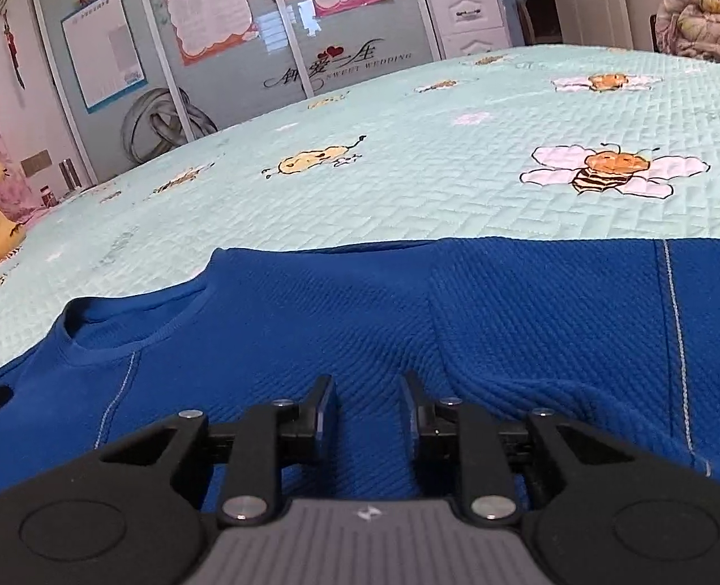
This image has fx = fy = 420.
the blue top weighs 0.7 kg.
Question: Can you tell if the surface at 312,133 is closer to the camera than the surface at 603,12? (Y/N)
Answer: Y

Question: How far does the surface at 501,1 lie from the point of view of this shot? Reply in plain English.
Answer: 5.7 ft from the camera.

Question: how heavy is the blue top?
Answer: the blue top weighs 0.7 kg.

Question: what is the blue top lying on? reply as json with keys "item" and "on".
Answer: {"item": "blue top", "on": "bed"}

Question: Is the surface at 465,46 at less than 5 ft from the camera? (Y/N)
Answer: N

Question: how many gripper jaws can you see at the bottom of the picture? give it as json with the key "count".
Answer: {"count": 2}

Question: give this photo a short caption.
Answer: gripper facing a blue top on a bed

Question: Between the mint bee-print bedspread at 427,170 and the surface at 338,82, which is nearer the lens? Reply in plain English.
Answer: The mint bee-print bedspread at 427,170 is in front.

